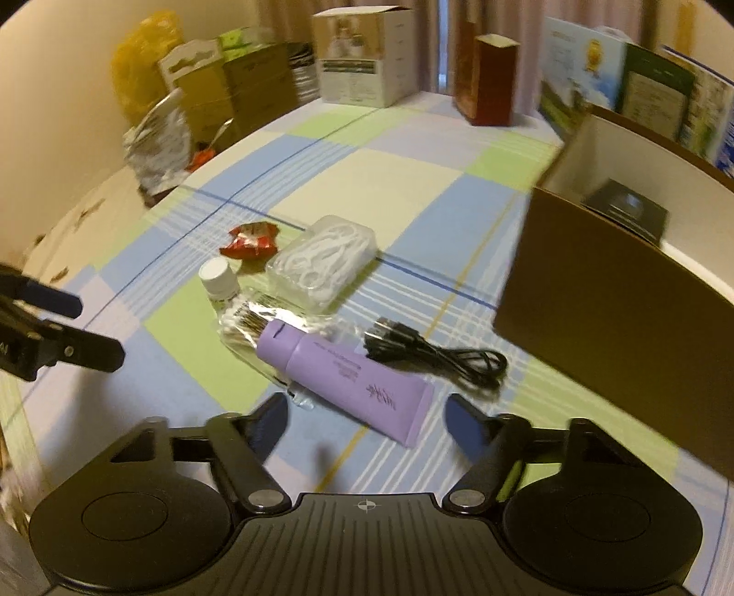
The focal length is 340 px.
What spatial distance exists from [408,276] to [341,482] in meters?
0.17

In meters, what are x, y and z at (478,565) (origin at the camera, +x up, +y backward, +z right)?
(-0.038, -0.040, 0.017)

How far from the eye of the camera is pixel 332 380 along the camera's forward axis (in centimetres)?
19.6

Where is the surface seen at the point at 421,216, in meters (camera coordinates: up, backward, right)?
(0.099, -0.322, 0.054)

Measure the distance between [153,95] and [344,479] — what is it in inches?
62.93

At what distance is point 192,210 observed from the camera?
14.78 inches

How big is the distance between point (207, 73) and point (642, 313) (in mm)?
1256

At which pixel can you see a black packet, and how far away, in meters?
(626, 208), 0.227 meters

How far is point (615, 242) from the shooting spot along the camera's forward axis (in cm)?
12.7

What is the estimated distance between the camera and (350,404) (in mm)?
195

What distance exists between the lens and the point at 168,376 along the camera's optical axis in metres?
0.23

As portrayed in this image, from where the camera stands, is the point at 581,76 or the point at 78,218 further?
the point at 78,218

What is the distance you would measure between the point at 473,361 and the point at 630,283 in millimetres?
110

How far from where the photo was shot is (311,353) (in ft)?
0.65

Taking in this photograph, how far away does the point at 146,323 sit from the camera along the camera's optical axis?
269mm

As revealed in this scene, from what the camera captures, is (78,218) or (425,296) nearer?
(425,296)

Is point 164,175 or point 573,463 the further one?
point 164,175

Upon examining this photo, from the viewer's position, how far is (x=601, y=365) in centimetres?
18.0

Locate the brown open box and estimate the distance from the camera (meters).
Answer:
(609, 320), 0.156 meters

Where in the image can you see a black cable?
(436,358)

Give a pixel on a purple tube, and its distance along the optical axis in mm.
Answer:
[344, 372], 198 mm
